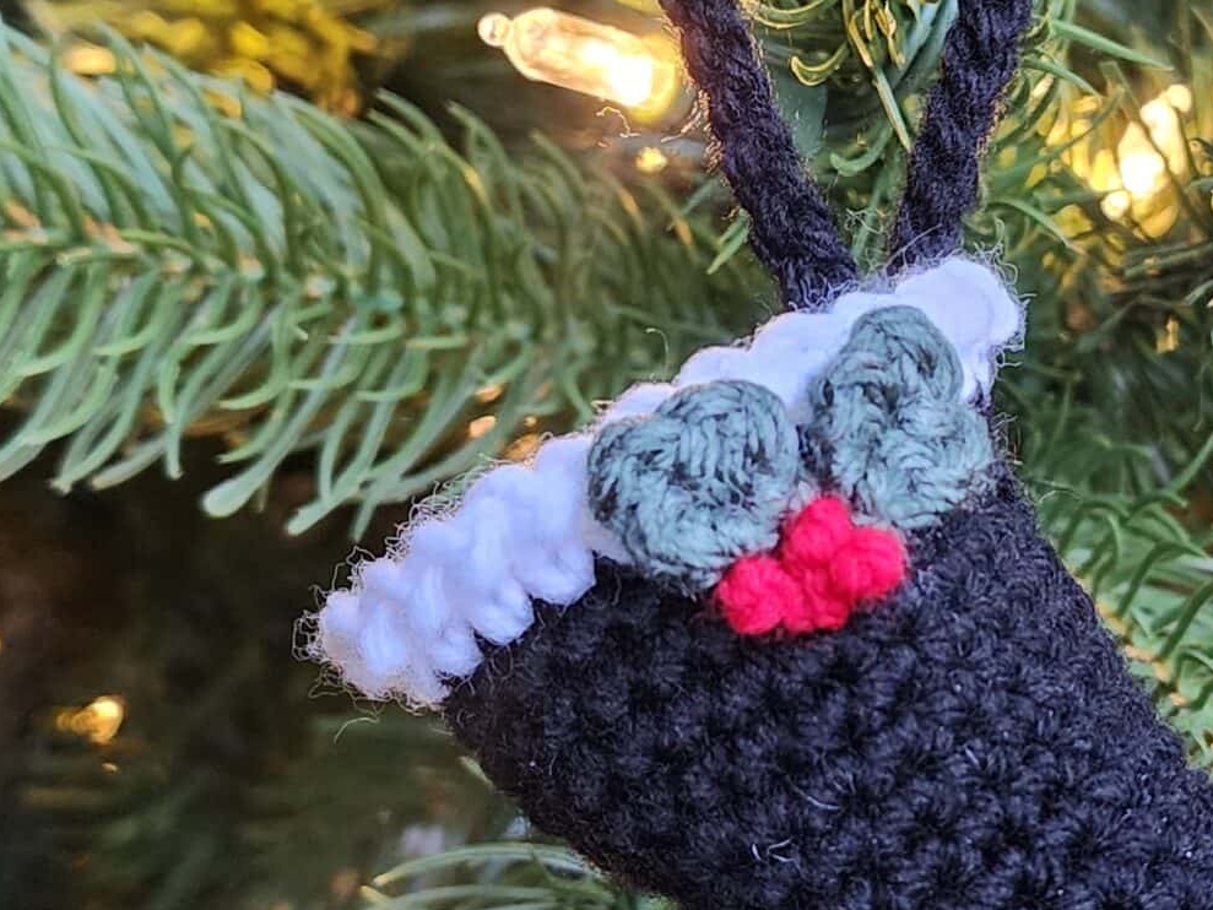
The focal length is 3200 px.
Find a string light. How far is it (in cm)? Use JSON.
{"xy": [586, 58], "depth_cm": 27.3}
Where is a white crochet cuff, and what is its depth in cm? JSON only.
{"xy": [552, 500], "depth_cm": 23.2}
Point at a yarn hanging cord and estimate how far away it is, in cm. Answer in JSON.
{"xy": [730, 38], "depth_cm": 23.4}
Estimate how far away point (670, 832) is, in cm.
23.4
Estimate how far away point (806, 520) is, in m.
0.229
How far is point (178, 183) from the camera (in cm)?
25.8
